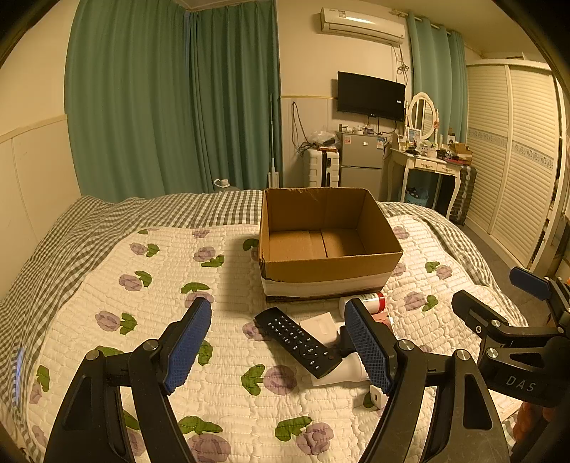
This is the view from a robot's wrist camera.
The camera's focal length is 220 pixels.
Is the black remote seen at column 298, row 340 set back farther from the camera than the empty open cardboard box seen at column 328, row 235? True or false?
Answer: false
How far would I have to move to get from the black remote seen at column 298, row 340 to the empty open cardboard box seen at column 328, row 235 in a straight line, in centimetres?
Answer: 26.6 centimetres
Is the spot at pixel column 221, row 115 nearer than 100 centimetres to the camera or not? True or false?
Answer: false
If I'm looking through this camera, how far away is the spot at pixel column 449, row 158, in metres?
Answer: 1.524 metres
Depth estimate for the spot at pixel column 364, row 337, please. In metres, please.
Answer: 0.088 metres
